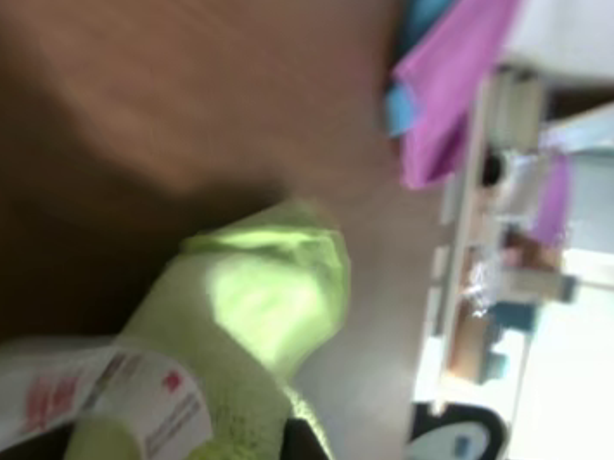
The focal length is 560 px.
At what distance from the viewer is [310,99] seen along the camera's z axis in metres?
0.338

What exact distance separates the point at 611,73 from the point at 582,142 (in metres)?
0.524

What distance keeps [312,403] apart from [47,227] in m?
0.309

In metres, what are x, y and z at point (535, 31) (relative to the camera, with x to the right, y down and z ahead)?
(0.426, -0.371, 1.095)

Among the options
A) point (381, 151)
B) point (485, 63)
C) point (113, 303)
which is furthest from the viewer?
point (485, 63)

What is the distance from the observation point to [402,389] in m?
0.822

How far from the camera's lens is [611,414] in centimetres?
322.8

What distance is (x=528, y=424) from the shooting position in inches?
132.23

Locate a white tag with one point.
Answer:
[82, 402]

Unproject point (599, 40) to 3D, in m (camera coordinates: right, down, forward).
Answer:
(0.553, -0.360, 1.116)

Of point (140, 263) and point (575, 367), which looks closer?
point (140, 263)

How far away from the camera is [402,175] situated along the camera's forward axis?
60.2cm

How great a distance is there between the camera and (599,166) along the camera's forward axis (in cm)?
312.0

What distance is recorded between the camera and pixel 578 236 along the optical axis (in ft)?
10.575

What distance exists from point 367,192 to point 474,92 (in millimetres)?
176

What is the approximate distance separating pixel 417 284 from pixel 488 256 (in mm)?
680

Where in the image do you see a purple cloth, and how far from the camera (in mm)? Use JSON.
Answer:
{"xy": [466, 54], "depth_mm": 513}

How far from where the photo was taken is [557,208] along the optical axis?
1770 mm
